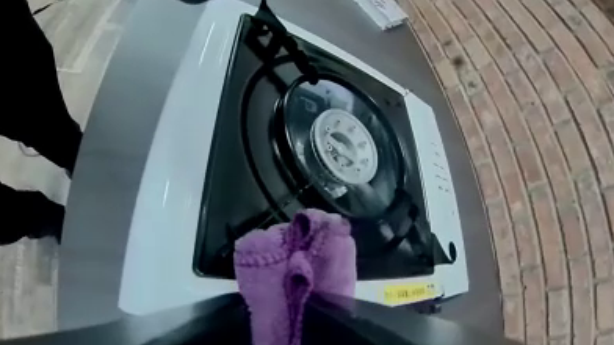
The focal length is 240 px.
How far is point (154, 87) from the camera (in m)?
0.218
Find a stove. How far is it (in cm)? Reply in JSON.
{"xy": [163, 190], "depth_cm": 11.5}
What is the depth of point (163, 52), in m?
0.236
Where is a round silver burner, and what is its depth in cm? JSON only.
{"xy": [343, 143], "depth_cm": 19.7}
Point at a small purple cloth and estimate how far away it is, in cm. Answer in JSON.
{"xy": [290, 279], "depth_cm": 9.6}
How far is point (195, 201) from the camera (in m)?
0.119
